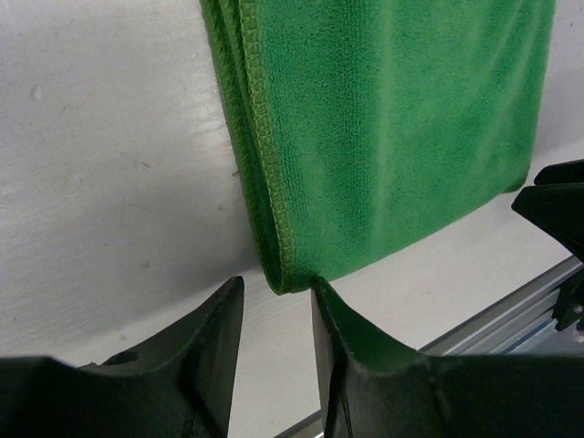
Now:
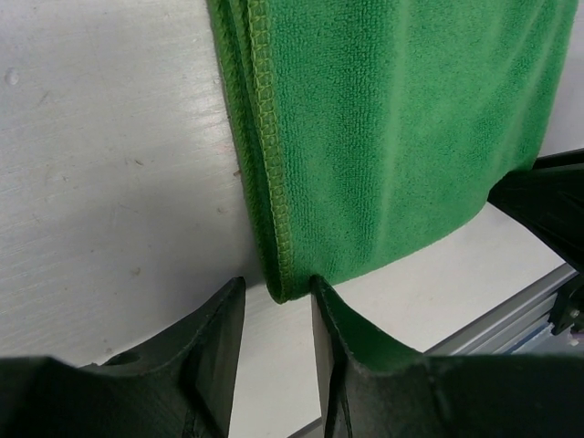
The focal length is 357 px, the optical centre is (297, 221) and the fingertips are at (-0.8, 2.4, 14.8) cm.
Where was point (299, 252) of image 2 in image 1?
[301, 248]
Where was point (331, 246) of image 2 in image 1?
[327, 239]
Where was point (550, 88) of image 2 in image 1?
[537, 87]
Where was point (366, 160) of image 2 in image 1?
[353, 156]
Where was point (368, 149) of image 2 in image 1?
[354, 145]
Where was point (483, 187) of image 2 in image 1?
[472, 183]
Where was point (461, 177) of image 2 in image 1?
[449, 173]
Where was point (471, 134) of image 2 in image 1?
[457, 132]
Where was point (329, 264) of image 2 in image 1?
[327, 257]
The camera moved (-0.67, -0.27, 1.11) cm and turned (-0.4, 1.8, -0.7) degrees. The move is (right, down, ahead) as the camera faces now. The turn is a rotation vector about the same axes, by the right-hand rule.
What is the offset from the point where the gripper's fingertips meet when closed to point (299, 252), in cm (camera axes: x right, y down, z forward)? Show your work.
Match in image 1: (301, 248)
Lens distortion: too large to triangulate
Estimated depth ≈ 13.9 cm
Right of the camera = (x - centre x) × depth / focal length = (299 - 297) × 13.9 / 357 = 0.1 cm
Down from the camera = (y - centre y) × depth / focal length = (252 - 221) × 13.9 / 357 = 1.2 cm
Offset = (right, down, depth) - fingertips = (0.1, 1.2, 13.9) - (-0.8, 2.4, 14.8) = (0.9, -1.2, -0.9) cm
Would closing now pinch that exact spot? maybe
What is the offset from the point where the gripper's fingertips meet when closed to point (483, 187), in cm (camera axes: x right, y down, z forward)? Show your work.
Match in image 1: (472, 183)
Lens distortion: small
Corrected for the turn = (472, 183) rotated by (0.4, -1.8, 0.7) degrees = (459, 183)
Parallax in x = 459 - 483 = -24 px
Pixels from centre = 459 - 297 = 162 px
Depth = (focal length × move right - pixels from centre × move ahead) / parallax = (357 × (-0.67) - 162 × 1.11) / (-24) = (-239.19 - 179.82) / (-24) = -419.01 / (-24) = 17.5 cm
Right of the camera = (x - centre x) × depth / focal length = (483 - 297) × 17.5 / 357 = 9.1 cm
Down from the camera = (y - centre y) × depth / focal length = (187 - 221) × 17.5 / 357 = -1.7 cm
Offset = (right, down, depth) - fingertips = (9.1, -1.7, 17.5) - (-0.8, 2.4, 14.8) = (9.9, -4.1, 2.7) cm
Would closing now pinch that exact spot? no
